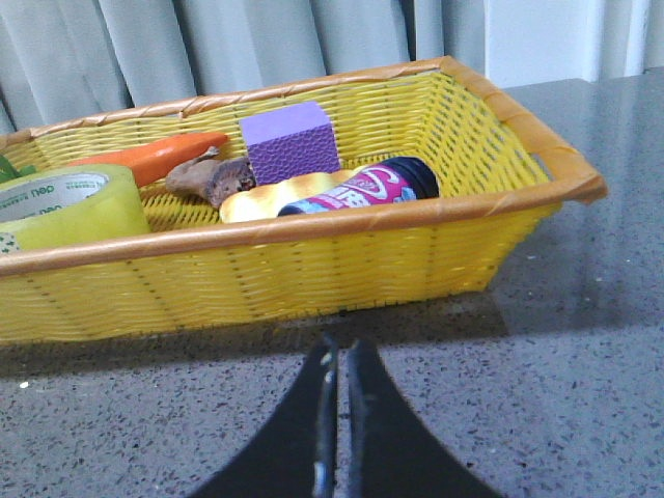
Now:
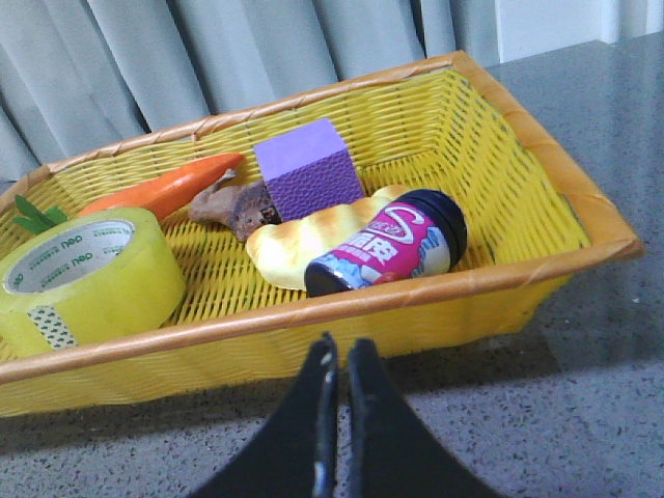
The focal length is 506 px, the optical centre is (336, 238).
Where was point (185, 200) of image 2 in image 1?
[163, 171]
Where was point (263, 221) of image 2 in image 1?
[240, 189]
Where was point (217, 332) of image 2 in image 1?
[178, 242]
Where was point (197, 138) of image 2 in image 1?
[184, 116]
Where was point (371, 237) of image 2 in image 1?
[346, 189]
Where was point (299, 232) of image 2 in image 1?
[275, 193]
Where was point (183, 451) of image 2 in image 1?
[128, 387]
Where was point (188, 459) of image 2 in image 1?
[132, 394]
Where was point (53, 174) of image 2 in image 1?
[34, 138]
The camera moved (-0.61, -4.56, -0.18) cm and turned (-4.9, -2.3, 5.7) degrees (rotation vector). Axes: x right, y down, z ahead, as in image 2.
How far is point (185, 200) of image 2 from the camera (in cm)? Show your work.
In image 1: (163, 171)
Lens distortion: small
With the camera's turn undone = (163, 171) rotated by (4.9, 2.3, -5.7) degrees = (175, 144)
Parallax in y = 144 - 200 = -56 px
Pixels from centre = 144 - 238 = -94 px
Depth = (focal length * move down - pixels from centre * move ahead) / parallax = (506 * (-4.56) - (-94) * (-0.18)) / (-56) = (-2307.36 - 16.92) / (-56) = -2324.28 / (-56) = 41.5 cm
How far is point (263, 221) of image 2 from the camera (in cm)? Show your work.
In image 1: (240, 189)
Lens distortion: small
With the camera's turn undone = (240, 189) rotated by (4.9, 2.3, -5.7) degrees = (253, 154)
Parallax in y = 154 - 221 = -67 px
Pixels from centre = 154 - 238 = -84 px
Depth = (focal length * move down - pixels from centre * move ahead) / parallax = (506 * (-4.56) - (-84) * (-0.18)) / (-67) = (-2307.36 - 15.12) / (-67) = -2322.48 / (-67) = 34.7 cm
